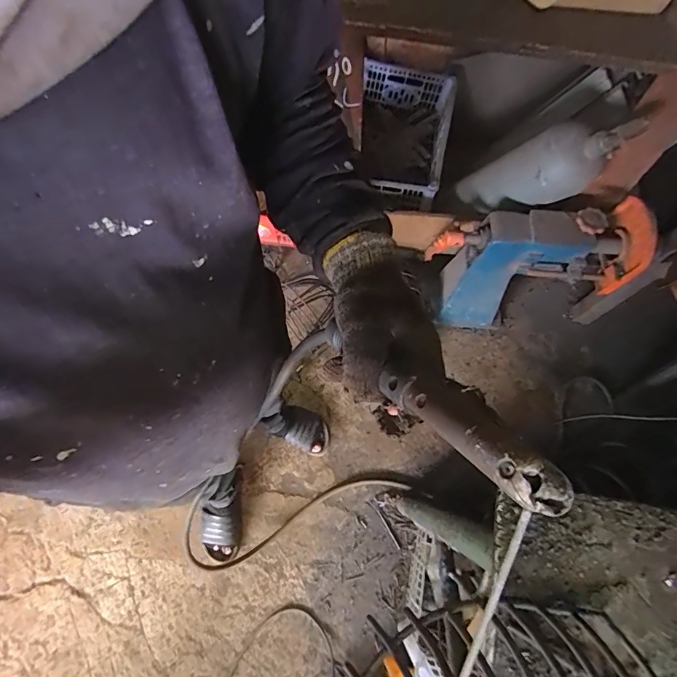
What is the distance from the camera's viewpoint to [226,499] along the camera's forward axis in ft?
3.46

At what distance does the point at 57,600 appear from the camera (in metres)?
1.09

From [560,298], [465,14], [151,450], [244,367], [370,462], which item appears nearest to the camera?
[151,450]

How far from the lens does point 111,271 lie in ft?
0.69

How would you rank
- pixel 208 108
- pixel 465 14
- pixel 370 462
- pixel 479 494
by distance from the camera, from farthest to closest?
pixel 370 462 > pixel 479 494 > pixel 465 14 > pixel 208 108

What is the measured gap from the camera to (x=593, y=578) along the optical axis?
309 millimetres

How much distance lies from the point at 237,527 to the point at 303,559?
20.0 cm

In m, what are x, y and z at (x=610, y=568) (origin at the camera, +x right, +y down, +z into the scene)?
(0.204, 0.172, 0.311)

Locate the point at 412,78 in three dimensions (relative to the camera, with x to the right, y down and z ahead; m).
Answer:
(0.233, -0.820, 1.309)

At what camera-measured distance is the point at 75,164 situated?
166 millimetres

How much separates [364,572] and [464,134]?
4.700 ft

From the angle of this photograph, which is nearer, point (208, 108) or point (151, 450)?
point (208, 108)

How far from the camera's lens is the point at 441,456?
120.2 centimetres

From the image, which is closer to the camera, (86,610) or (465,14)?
(465,14)

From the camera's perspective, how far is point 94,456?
0.25 meters

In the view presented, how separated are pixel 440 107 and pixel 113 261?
1.40 metres

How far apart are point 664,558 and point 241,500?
104.0 cm

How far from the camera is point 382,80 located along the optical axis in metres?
1.32

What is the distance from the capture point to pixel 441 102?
1.31 meters

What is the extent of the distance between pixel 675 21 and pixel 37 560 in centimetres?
181.2

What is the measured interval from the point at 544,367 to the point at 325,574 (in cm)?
85.3

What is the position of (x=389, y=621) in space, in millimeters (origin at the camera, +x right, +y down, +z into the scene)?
(129, 720, 1055)
